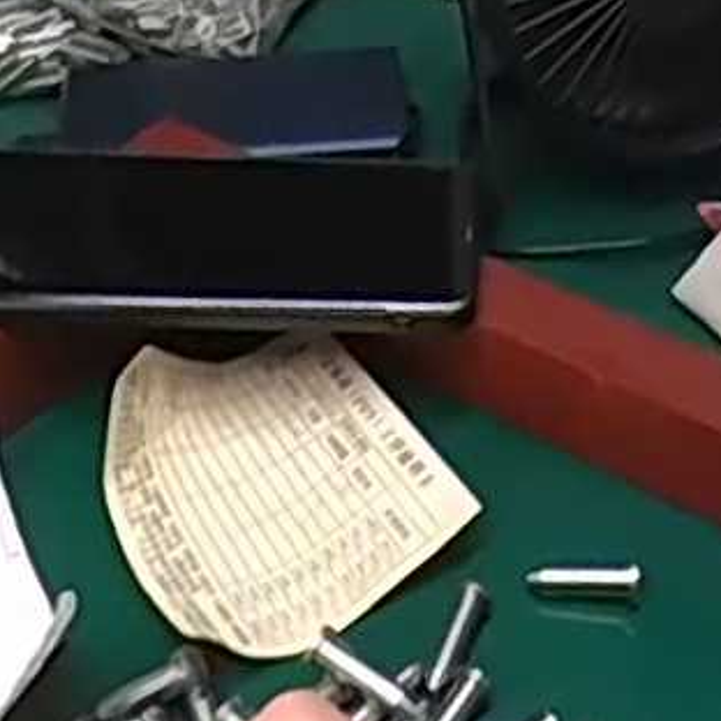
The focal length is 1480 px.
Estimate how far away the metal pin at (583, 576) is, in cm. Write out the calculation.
Endpoints: (525, 578), (643, 578)
Real size ≈ 3.2 cm
Size in the image = 643 − 525 = 118 px
Depth = focal length × real size ÷ size in the image = 1480 × 3.2 ÷ 118 = 40.1 cm
